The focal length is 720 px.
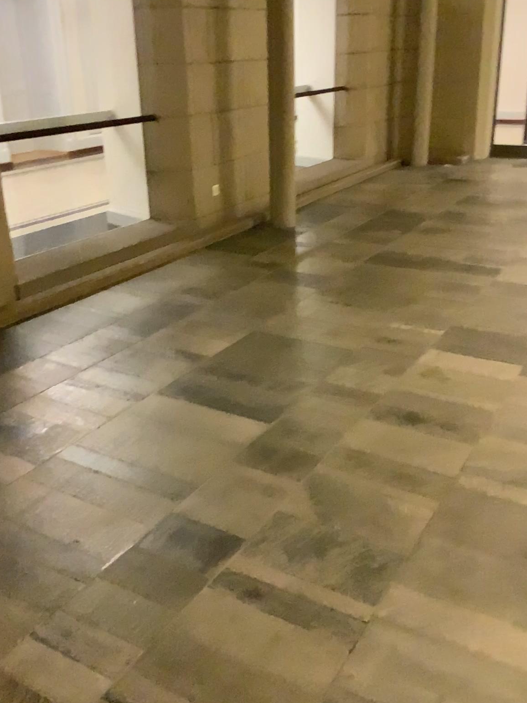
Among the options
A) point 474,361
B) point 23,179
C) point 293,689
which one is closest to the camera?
point 293,689

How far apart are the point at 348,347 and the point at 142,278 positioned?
1.70 metres

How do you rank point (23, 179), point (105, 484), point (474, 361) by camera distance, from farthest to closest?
point (23, 179) > point (474, 361) > point (105, 484)

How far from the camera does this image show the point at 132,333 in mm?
3885

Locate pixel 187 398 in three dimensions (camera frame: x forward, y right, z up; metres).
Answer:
(3.19, -0.33, -0.21)

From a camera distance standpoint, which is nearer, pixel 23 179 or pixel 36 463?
pixel 36 463

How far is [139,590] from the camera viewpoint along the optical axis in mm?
2077

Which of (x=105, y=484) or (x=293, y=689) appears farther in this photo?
(x=105, y=484)

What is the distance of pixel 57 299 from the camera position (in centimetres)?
435

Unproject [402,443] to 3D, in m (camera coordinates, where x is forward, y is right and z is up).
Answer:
(2.82, 0.54, -0.35)

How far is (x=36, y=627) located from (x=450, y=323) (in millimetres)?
2706

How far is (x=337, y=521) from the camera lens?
2.37 m

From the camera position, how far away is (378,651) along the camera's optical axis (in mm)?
1856

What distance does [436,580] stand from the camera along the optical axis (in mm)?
2102

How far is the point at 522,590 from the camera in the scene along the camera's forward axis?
2052mm

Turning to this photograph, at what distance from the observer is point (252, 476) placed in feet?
8.60

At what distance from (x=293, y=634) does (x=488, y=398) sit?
1.59 m

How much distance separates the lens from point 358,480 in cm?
259

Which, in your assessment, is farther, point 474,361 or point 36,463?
point 474,361

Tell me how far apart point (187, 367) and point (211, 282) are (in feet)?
4.34

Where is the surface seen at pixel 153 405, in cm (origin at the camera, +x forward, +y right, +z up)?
(313, -48, -23)

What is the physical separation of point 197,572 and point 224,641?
28cm

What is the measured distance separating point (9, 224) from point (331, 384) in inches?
102
